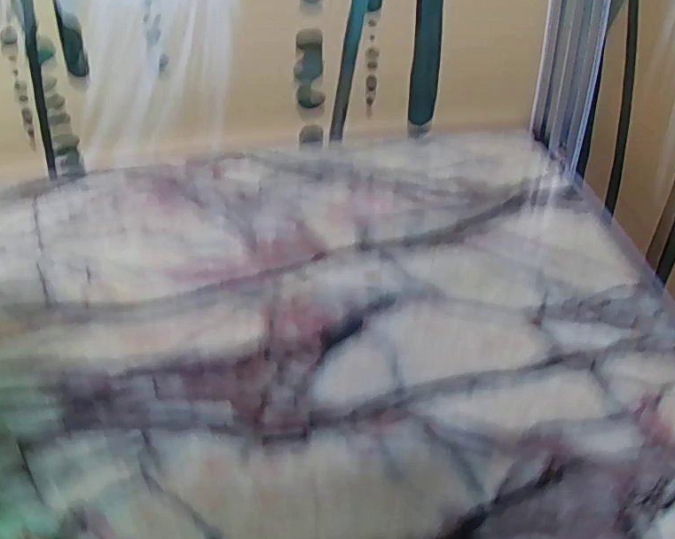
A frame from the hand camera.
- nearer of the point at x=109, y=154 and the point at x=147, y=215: the point at x=147, y=215
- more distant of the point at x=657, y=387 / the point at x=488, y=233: the point at x=488, y=233
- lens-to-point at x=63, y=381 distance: 26 cm
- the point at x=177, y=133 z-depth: 43 cm
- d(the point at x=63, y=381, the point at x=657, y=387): 29 cm
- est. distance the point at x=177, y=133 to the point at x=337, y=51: 13 cm
